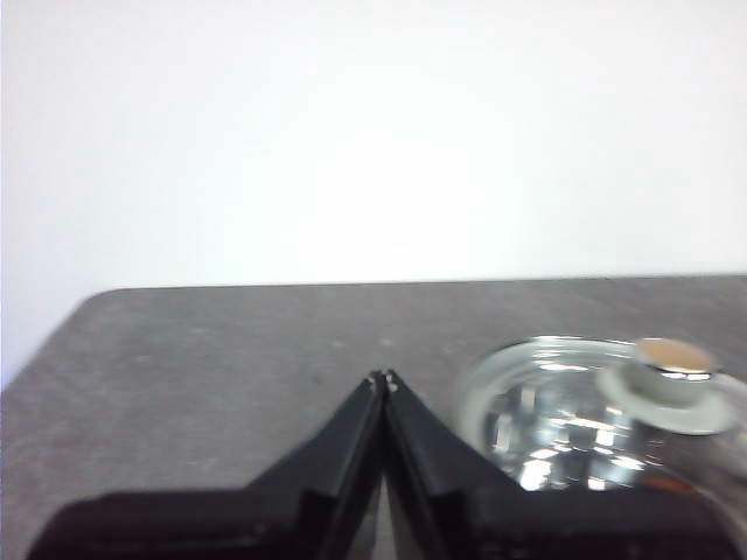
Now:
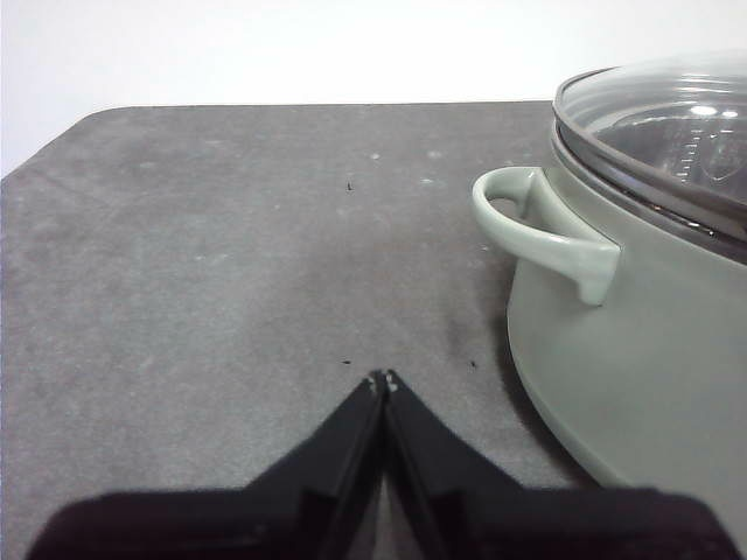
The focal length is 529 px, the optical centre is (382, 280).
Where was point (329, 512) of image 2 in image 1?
on the gripper
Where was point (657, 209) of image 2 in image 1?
hidden
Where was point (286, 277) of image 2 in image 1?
hidden
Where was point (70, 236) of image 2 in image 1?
[77, 441]
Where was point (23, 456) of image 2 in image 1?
out of view
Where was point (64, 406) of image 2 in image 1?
out of view
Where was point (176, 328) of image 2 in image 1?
hidden
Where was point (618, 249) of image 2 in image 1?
hidden
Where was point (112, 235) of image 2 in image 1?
[113, 439]
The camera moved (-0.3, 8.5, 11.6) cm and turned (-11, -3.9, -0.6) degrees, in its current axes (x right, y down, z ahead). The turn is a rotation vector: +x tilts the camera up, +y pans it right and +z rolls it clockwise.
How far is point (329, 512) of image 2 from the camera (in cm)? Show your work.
Same point in image 1: it moves with the camera, so can't triangulate
Depth by eye ≈ 7.0 cm
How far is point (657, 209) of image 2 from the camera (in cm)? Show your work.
Same point in image 1: hidden, so can't triangulate
Depth by eye ≈ 16.8 cm
